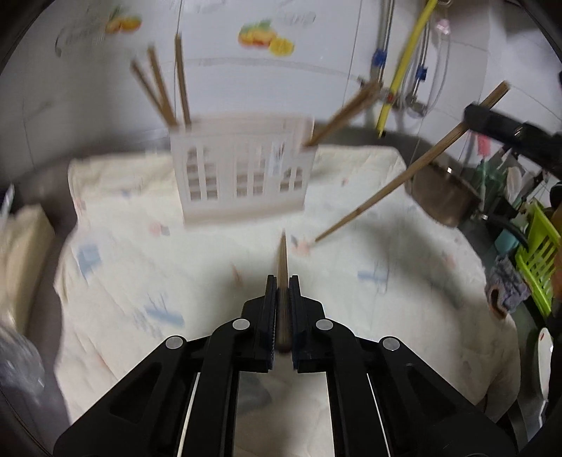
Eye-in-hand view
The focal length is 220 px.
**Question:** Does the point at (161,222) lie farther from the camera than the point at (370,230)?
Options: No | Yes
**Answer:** No

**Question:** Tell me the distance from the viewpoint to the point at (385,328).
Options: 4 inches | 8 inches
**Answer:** 8 inches

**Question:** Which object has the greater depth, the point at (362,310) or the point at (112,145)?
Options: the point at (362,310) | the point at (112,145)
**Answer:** the point at (112,145)

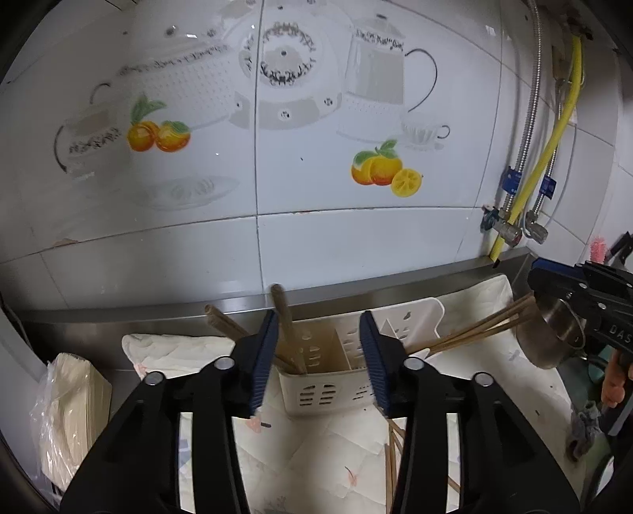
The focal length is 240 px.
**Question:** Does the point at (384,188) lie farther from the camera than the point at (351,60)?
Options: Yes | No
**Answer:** Yes

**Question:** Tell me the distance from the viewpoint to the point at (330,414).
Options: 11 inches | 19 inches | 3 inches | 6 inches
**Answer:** 11 inches

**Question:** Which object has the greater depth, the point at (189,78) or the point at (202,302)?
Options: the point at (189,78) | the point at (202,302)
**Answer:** the point at (202,302)

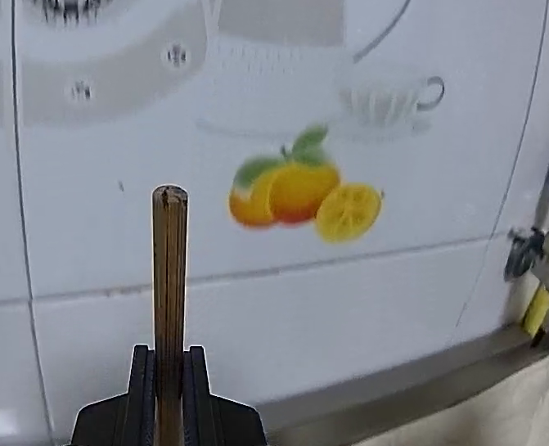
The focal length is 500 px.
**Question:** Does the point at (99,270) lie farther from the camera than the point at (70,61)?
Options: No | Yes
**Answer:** Yes

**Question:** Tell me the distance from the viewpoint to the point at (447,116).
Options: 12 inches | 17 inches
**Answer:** 12 inches

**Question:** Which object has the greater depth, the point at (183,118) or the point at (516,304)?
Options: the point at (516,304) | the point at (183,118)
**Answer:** the point at (516,304)

